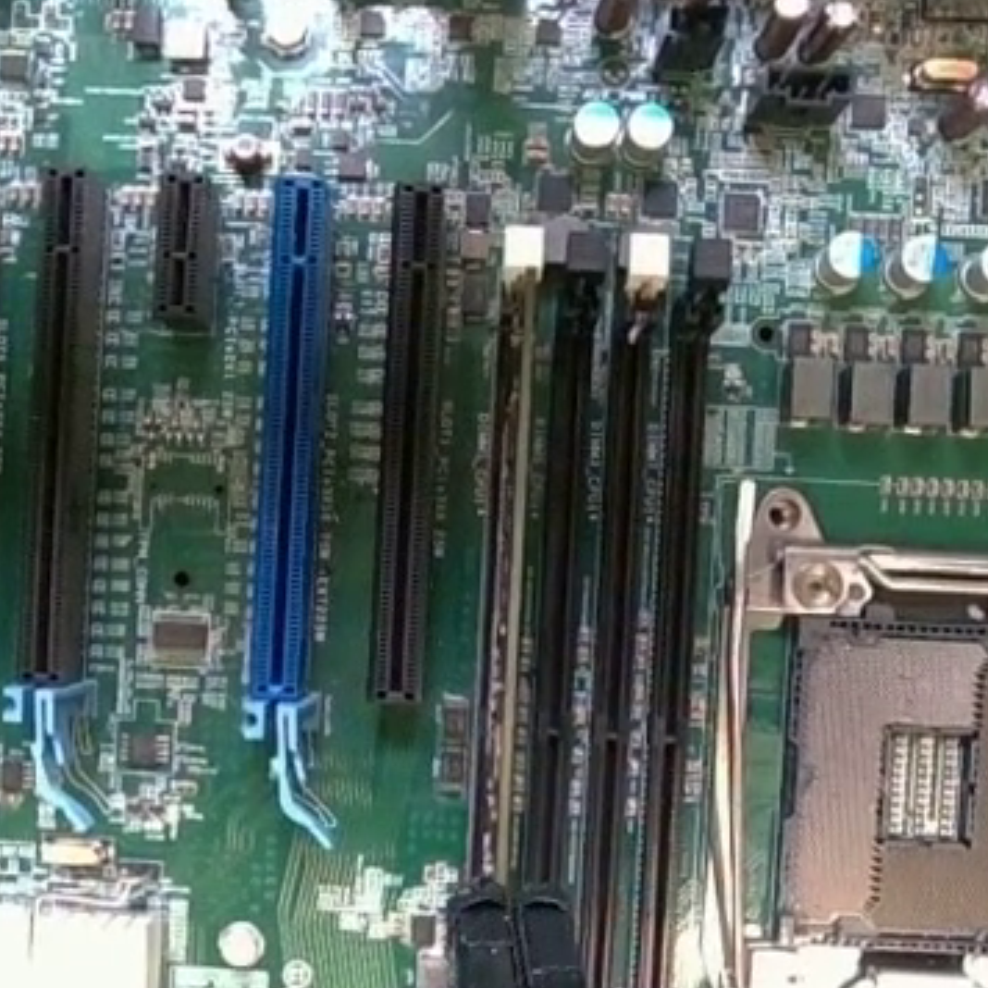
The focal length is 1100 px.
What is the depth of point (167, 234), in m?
0.186
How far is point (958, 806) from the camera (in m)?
0.194
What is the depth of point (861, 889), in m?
0.193
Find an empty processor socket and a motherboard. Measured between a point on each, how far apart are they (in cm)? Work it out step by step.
Empty processor socket: pixel (925, 753), depth ≈ 19.4 cm
Motherboard: pixel (231, 503), depth ≈ 19.6 cm
Difference in the image plane ≈ 13.2 cm
Depth difference = 19.6 - 19.4 = 0.2 cm
Distance = sqrt(difference in the image plane^2 + depth difference^2) = sqrt(13.2^2 + 0.2^2) = 13.2 cm
